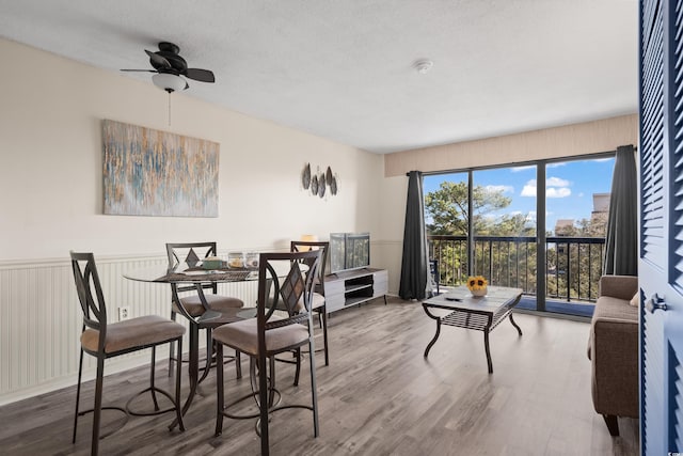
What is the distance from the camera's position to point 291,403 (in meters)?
2.34

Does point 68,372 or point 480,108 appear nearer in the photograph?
point 68,372

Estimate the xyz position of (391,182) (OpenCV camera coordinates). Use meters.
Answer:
(0.85, -0.78, 6.00)

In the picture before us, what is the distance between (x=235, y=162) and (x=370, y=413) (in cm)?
283

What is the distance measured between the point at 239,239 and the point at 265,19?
7.58ft

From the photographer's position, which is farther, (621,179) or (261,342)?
(621,179)

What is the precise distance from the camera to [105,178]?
2846mm

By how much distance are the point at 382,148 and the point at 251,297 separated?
3.16 meters

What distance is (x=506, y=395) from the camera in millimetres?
2430

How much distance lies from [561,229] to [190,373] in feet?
15.1

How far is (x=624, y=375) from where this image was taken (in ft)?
6.24

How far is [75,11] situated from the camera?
6.82ft

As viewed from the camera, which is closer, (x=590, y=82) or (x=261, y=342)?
(x=261, y=342)

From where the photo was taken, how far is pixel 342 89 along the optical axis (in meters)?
3.24

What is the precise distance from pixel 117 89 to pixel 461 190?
4.47 meters

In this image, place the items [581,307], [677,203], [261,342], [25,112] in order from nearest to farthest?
[677,203]
[261,342]
[25,112]
[581,307]

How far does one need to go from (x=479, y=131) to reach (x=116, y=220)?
423 centimetres

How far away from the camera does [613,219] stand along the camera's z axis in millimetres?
3936

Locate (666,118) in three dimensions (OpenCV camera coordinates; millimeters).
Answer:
(805, -272, 870)

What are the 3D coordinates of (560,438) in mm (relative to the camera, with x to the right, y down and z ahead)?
(1211, 1161, 1940)

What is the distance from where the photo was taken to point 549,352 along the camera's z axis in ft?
10.6

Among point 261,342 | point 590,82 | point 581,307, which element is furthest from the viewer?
point 581,307

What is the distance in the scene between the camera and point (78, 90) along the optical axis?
8.92 feet
